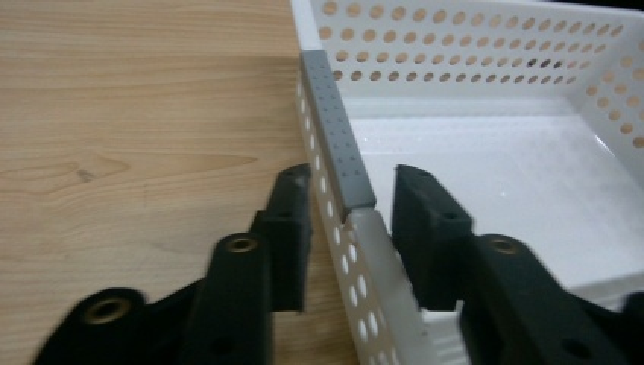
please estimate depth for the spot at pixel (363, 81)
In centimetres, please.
approximately 24.1 cm
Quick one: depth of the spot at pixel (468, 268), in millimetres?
approximately 73 mm
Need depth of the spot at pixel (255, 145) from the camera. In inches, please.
approximately 8.4 in
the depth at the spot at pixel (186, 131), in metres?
approximately 0.209 m
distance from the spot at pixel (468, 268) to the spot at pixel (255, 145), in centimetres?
approximately 16.5 cm
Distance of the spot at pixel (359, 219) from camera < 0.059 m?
no
